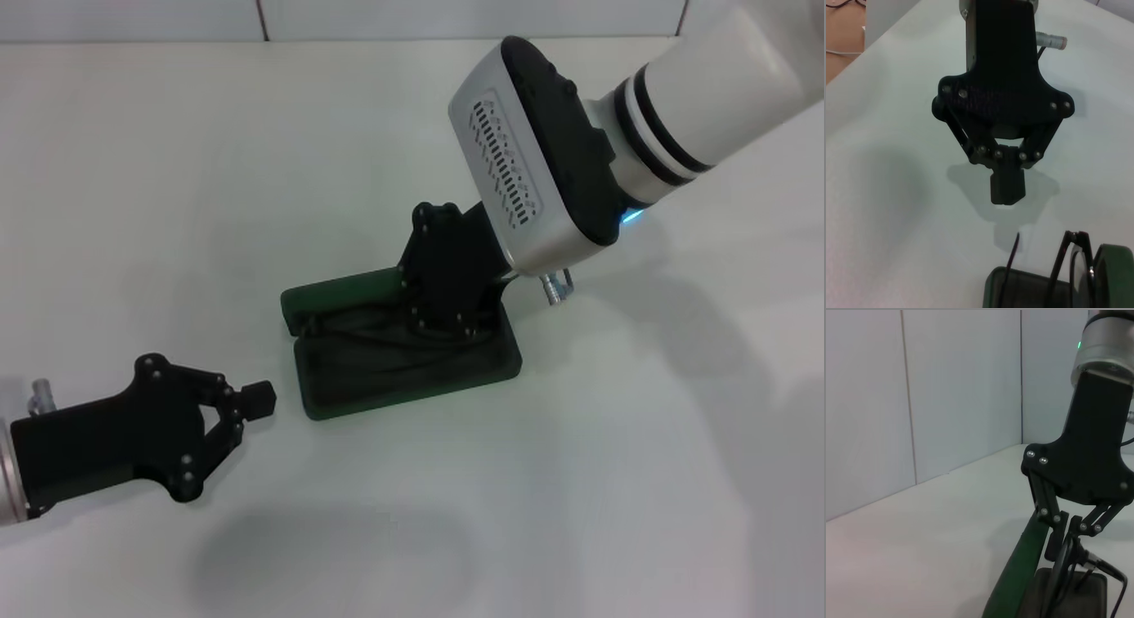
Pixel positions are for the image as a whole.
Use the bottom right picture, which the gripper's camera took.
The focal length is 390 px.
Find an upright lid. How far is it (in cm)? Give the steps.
Location: (1022, 566)
Edge pixels: (1006, 564), (1033, 576)
Size in pixels = sqrt((1033 - 1006)**2 + (576 - 564)**2) = 30 px
Physical size ~ 2.0 cm
Depth = focal length * physical size / size in pixels = 390 * 2.0 / 30 = 26.0 cm
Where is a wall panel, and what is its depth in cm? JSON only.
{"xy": [922, 406], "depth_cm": 63.8}
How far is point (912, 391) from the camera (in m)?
0.613
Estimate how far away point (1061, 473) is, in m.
0.276
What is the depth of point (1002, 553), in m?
0.431
